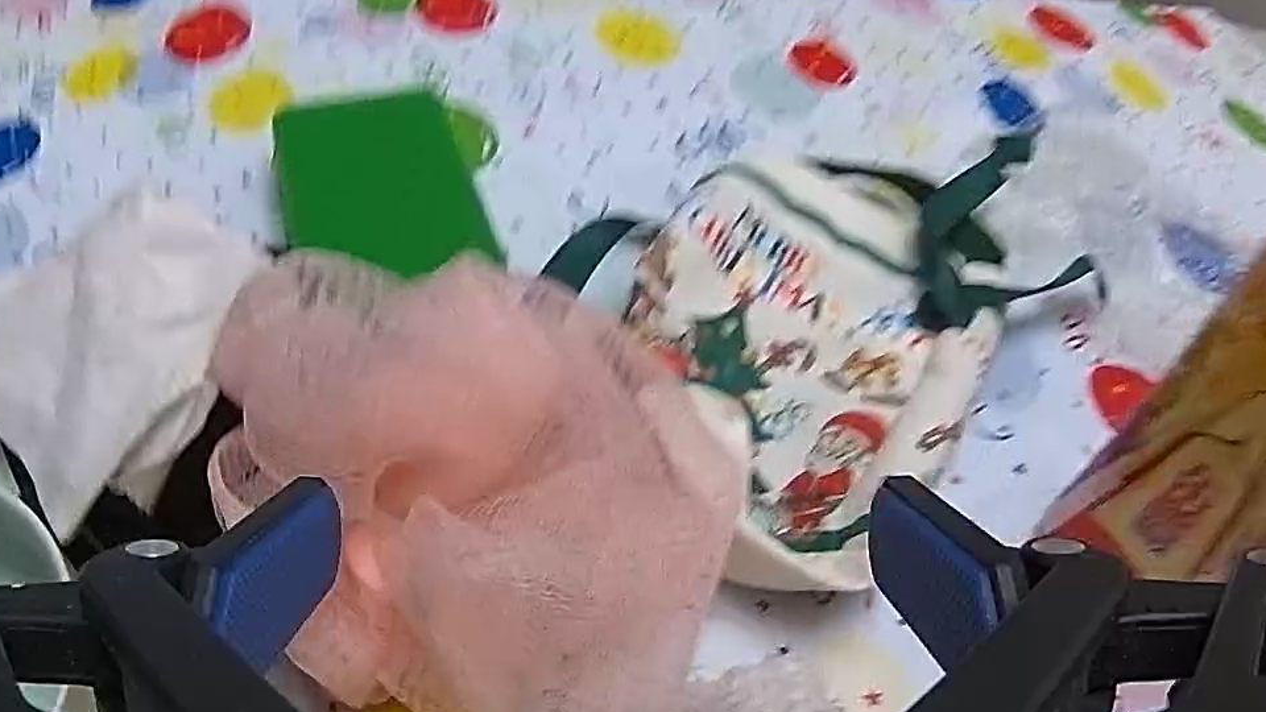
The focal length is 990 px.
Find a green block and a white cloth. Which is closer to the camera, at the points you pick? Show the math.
Green block: at (380, 185), depth ~ 33.9 cm
White cloth: at (91, 342), depth ~ 24.7 cm
Comparison: 24.7 < 33.9
Closer: white cloth
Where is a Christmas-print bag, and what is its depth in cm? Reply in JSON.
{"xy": [815, 352], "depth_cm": 33.2}
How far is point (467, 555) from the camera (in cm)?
17.4
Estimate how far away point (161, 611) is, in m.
0.078
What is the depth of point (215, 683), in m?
0.068
